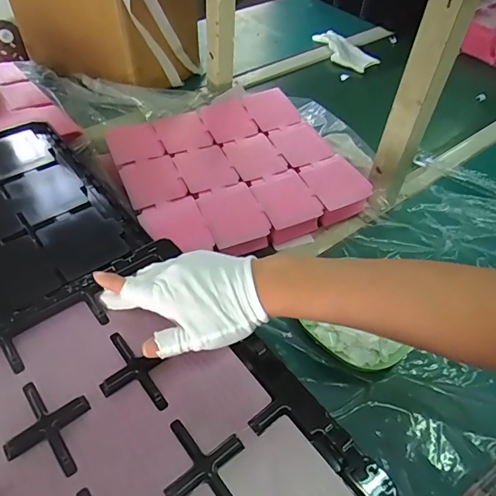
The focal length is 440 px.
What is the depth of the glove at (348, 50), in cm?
107.9
